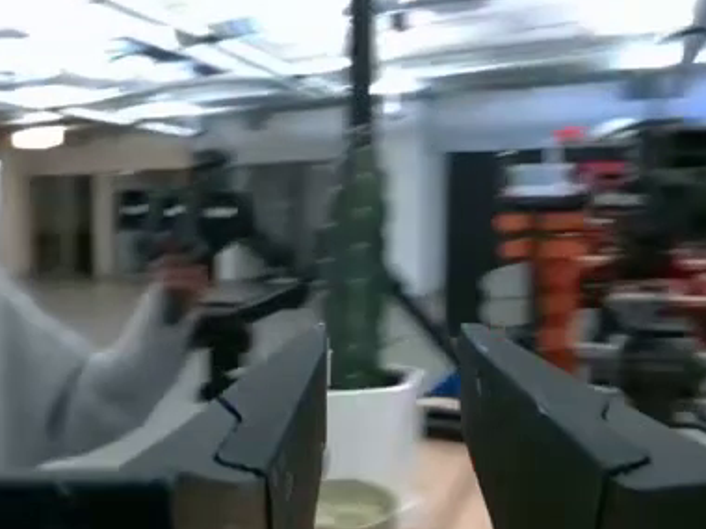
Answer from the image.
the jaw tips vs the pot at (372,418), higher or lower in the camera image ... higher
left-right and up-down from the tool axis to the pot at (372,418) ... 24mm to the right and 272mm down
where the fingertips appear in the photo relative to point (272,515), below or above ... above
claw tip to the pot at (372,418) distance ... 443mm
